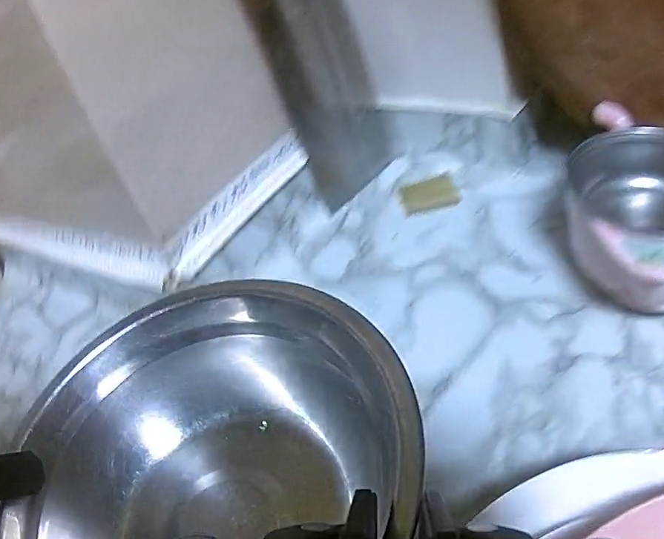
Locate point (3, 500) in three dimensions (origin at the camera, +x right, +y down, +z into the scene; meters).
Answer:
(-0.126, 0.078, 0.167)

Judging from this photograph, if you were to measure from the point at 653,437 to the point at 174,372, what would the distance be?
0.786 ft

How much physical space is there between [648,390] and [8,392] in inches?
20.13

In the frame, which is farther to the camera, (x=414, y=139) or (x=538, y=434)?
(x=414, y=139)

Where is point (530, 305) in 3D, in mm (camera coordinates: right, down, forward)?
(127, 21, 339)

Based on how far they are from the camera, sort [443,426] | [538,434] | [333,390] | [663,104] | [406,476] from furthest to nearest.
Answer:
[663,104] → [443,426] → [538,434] → [333,390] → [406,476]

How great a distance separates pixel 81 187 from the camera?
1.251 feet

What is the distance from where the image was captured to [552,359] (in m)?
0.302

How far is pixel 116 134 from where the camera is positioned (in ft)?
1.064

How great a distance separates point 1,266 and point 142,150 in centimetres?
42.6

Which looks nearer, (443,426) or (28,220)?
(443,426)

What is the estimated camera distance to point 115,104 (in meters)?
0.318

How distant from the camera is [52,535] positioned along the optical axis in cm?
17.6

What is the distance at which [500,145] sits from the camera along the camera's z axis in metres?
0.446

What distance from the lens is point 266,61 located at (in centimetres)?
40.6

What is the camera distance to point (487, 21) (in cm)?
38.6

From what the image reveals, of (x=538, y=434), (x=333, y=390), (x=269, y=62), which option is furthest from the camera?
(x=269, y=62)

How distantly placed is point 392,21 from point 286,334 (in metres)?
0.330

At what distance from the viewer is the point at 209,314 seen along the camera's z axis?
8.54 inches

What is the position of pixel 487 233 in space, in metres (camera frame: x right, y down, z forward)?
(0.115, -0.029, 0.402)

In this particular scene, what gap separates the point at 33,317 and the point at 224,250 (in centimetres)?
27.3

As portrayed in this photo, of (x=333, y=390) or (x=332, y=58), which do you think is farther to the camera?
(x=332, y=58)

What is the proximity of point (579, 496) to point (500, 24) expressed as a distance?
1.107 feet
